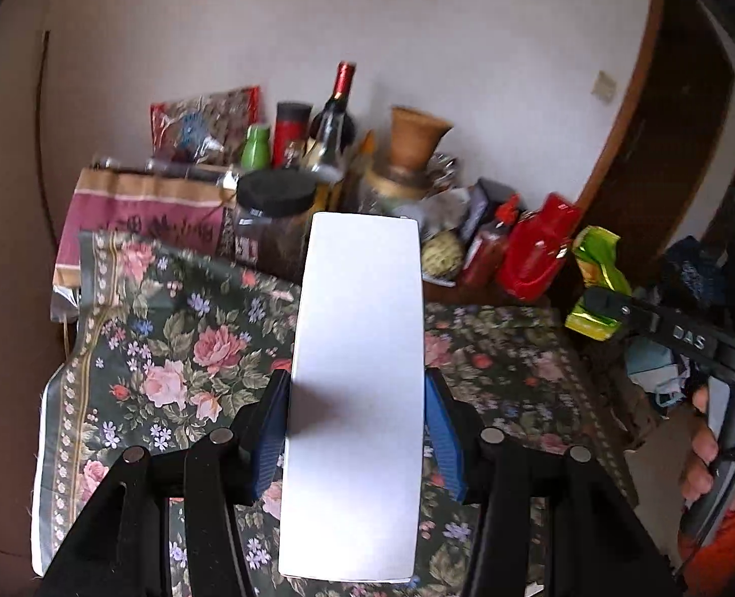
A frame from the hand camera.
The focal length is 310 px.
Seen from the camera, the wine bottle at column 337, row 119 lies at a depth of 0.376 meters.
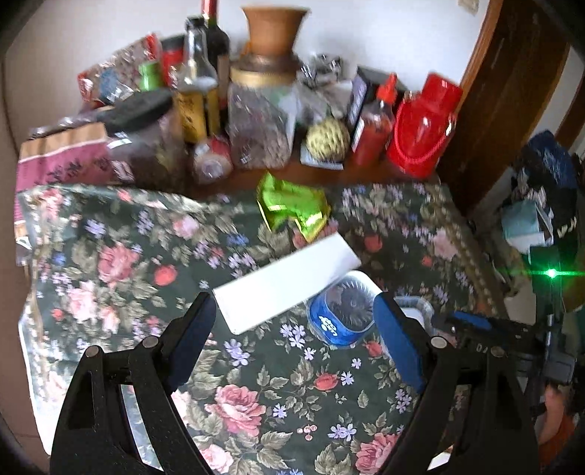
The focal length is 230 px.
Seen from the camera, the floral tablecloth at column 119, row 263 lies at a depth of 0.228 meters.
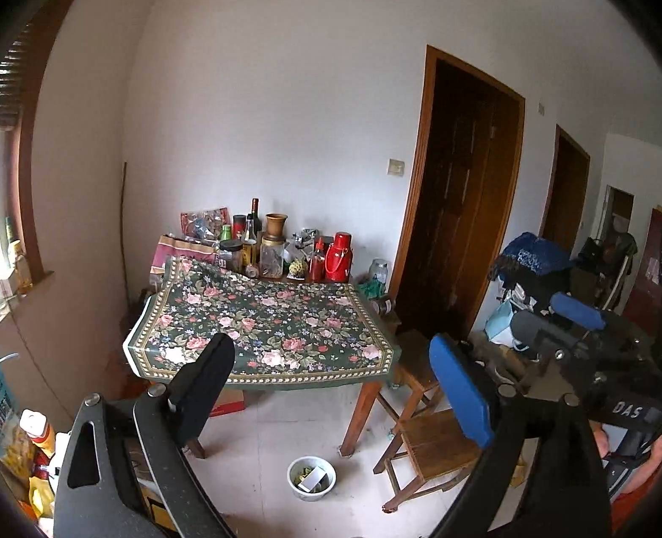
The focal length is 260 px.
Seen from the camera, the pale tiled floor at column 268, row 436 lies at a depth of 1.048 meters.
